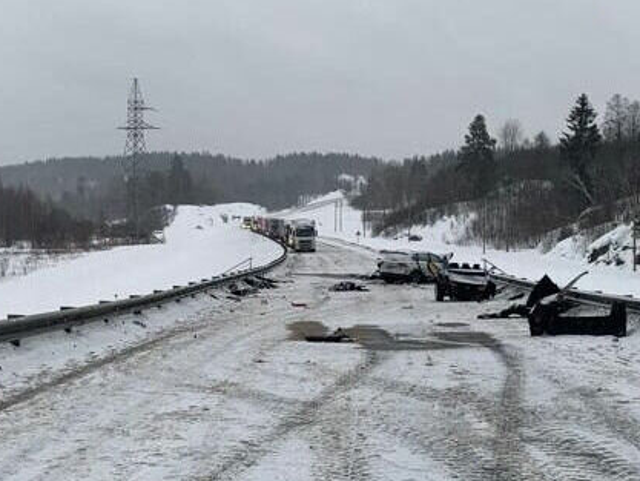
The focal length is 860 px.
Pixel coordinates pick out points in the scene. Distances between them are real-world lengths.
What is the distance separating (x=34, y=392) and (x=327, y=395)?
3458 millimetres

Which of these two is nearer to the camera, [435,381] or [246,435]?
[246,435]

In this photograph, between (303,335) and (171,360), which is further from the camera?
(303,335)

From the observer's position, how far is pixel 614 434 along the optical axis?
796cm

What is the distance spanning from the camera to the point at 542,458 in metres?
7.06

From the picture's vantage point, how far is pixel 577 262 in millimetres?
56704

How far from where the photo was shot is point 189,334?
17.1 metres

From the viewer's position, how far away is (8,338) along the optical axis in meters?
12.7

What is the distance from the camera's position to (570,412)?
9052 millimetres

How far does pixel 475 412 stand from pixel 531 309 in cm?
1025

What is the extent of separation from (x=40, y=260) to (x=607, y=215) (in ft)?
152

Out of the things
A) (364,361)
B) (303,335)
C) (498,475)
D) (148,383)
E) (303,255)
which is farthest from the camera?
(303,255)

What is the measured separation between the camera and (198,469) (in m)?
6.73

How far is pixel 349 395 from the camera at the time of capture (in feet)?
33.1

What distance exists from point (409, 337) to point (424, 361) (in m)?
3.69

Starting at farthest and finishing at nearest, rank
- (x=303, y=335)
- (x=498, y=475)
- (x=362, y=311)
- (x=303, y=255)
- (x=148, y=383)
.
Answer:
(x=303, y=255) > (x=362, y=311) > (x=303, y=335) > (x=148, y=383) > (x=498, y=475)

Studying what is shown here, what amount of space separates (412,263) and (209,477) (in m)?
31.3

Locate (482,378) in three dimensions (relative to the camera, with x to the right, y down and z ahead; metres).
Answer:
(2.18, 1.85, 11.43)

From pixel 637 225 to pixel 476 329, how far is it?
1402 inches

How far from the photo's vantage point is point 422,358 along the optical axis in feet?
44.1

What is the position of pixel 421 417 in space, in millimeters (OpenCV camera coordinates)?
(1039, 1805, 8775)

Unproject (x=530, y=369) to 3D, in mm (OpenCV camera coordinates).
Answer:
(3030, 1856, 12287)

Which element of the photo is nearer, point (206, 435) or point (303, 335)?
point (206, 435)
